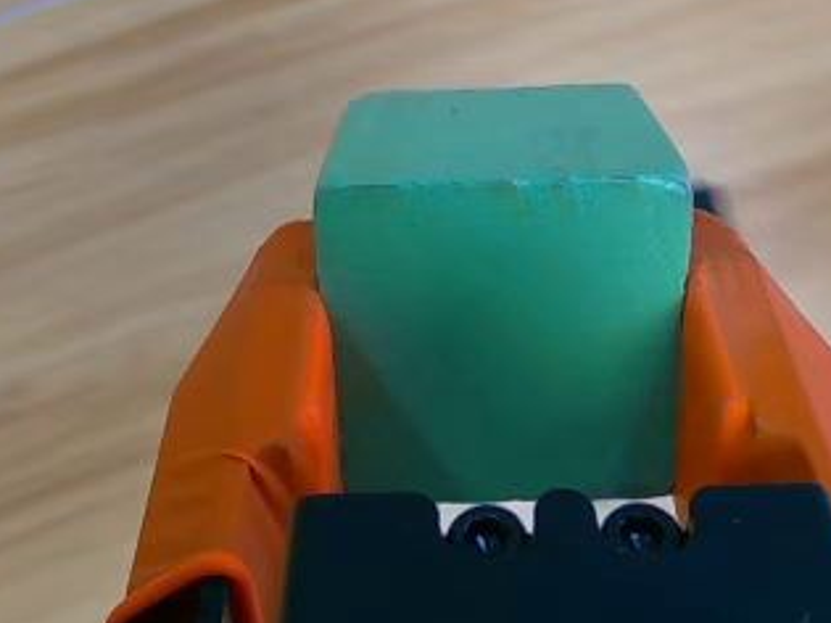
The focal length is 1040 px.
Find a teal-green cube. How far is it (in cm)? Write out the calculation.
Pixel: (499, 225)
Opposite edges: (325, 299), (681, 288)
Size in pixels = sqrt((681 - 325)^2 + (299 - 288)^2) = 356 px
True size ≈ 4.1 cm
Depth = focal length * true size / size in pixels = 1040 * 4.1 / 356 = 12.0 cm
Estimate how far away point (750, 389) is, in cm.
10.1
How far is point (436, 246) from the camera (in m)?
0.12
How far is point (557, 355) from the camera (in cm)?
12.3
